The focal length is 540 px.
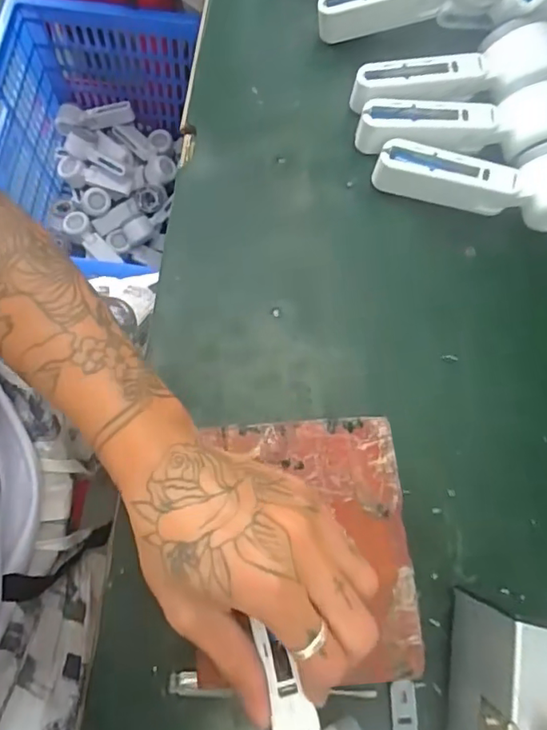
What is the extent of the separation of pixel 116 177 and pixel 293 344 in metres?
0.794

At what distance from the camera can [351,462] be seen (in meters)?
0.357

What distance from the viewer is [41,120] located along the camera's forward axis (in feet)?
3.221

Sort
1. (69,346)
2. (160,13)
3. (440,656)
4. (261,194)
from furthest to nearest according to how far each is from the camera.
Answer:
1. (160,13)
2. (261,194)
3. (440,656)
4. (69,346)

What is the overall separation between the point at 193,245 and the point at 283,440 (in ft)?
0.542

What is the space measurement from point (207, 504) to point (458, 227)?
30.2 cm

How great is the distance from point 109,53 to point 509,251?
0.830m

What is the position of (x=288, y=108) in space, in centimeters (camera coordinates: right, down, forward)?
(1.3, -22.2, 43.8)

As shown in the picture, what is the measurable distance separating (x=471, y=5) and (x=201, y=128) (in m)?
0.257

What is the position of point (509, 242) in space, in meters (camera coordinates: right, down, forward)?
(0.185, -0.100, 0.435)

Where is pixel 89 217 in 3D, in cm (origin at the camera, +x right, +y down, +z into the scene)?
(-39.2, -31.6, 107.9)

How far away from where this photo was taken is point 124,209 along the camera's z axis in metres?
1.071

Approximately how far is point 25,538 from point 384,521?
32.2cm

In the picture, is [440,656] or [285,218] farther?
[285,218]

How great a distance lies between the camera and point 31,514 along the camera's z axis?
0.493 meters

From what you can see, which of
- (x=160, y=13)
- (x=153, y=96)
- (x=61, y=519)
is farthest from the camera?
(x=153, y=96)

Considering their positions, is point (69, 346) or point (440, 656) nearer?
point (69, 346)

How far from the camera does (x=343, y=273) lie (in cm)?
42.4

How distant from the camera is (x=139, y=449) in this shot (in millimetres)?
293

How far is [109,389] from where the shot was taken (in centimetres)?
29.1

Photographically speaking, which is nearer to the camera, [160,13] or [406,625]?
[406,625]

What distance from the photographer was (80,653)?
1.676ft

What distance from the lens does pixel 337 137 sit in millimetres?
439
